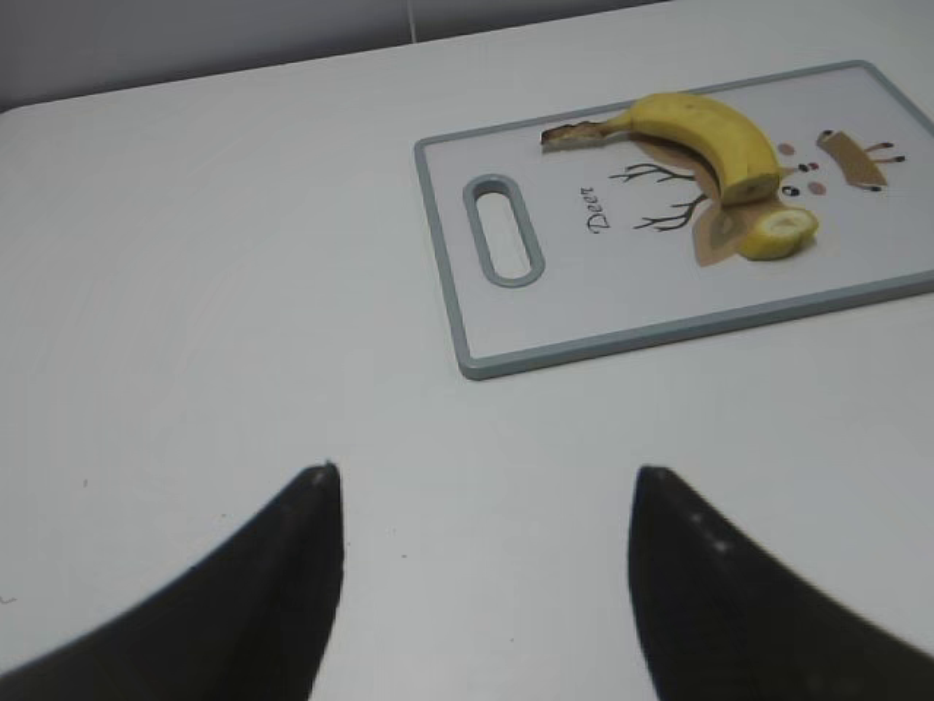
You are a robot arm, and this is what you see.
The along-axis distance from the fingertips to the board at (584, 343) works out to two hundred eighty-two millimetres.
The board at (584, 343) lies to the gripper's right.
